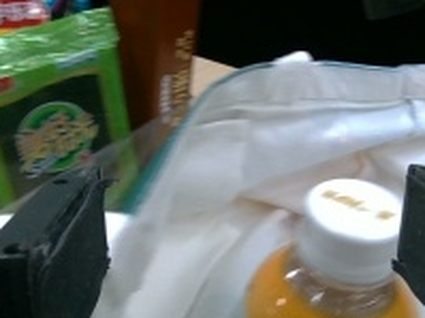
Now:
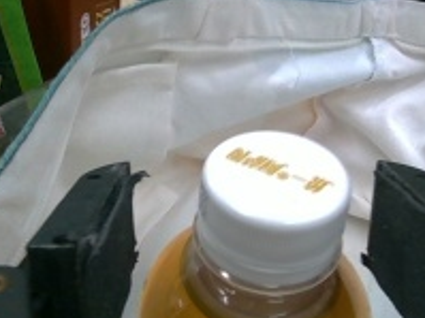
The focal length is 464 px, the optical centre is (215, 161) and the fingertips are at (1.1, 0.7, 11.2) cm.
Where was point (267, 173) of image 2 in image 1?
[349, 207]
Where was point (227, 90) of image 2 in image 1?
[288, 142]
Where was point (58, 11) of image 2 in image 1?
[145, 73]
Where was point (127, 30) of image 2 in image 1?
[217, 95]
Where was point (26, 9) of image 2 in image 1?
[123, 72]
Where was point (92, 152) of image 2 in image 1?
[178, 191]
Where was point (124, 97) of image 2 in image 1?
[206, 147]
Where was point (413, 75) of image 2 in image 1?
out of view
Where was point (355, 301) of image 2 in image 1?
[408, 308]
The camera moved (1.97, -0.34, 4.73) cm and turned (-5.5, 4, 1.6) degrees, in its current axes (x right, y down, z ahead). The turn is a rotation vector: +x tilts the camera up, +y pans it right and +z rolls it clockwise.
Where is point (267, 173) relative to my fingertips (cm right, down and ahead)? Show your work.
In image 1: (349, 207)
Lens distortion: small
Without the rotation = (349, 207) rotated by (5.5, -4, -1.6) degrees = (315, 159)
Parallax in x = 315 - 267 = 48 px
Pixels from centre = 315 - 215 = 100 px
Depth = (focal length × move right - pixels from centre × move ahead) / parallax = (464 × 1.97 - 100 × 4.73) / 48 = (914.08 - 473) / 48 = 441.08 / 48 = 9.2 cm
Right of the camera = (x - centre x) × depth / focal length = (267 - 215) × 9.2 / 464 = 1.0 cm
Down from the camera = (y - centre y) × depth / focal length = (173 - 161) × 9.2 / 464 = 0.2 cm
Offset = (right, down, depth) - fingertips = (1.0, 0.2, 9.2) - (1.1, 0.7, 11.2) = (-0.1, -0.5, -2.0) cm
Between the fingers? maybe
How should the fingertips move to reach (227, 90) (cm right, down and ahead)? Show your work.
In image 1: (288, 142)
Lens distortion: small
Without the rotation = (288, 142) rotated by (5.5, -4, -1.6) degrees = (254, 96)
Parallax in x = 254 - 227 = 27 px
Pixels from centre = 254 - 215 = 39 px
Depth = (focal length × move right - pixels from centre × move ahead) / parallax = (464 × 1.97 - 39 × 4.73) / 27 = (914.08 - 184.47) / 27 = 729.61 / 27 = 27.0 cm
Right of the camera = (x - centre x) × depth / focal length = (227 - 215) × 27.0 / 464 = 0.7 cm
Down from the camera = (y - centre y) × depth / focal length = (90 - 161) × 27.0 / 464 = -4.1 cm
Offset = (right, down, depth) - fingertips = (0.7, -4.1, 27.0) - (1.1, 0.7, 11.2) = (-0.4, -4.8, 15.8) cm
Between the fingers? no
